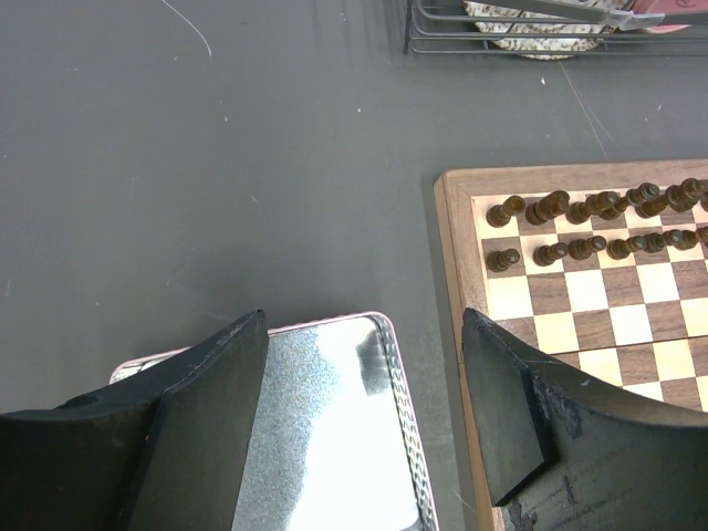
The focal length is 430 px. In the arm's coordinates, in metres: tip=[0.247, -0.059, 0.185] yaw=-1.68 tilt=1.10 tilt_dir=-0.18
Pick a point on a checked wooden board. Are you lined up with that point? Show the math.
Checked wooden board: at (623, 320)
Going straight down, the gripper lands at: (332, 345)
Offset right in the image ≈ 0.215 m
Offset up in the image ≈ 0.019 m
Image right, in the arm's axes = (cos(yaw), sin(yaw)) = (cos(-1.68), sin(-1.68)) = (-0.109, -0.994)
Image up, in the arm's axes = (-sin(yaw), cos(yaw)) = (0.994, -0.109)
Move = offset right × image right + offset up × image up = 0.215 × (-0.109, -0.994) + 0.019 × (0.994, -0.109) = (-0.005, -0.216) m
Goal = tip + move = (0.247, -0.059) + (-0.005, -0.216) = (0.242, -0.275) m
Distance to move = √((-0.005)² + (-0.216)²) = 0.216 m
Lined up (within 0.02 m)? 0.216 ≥ 0.02, so no
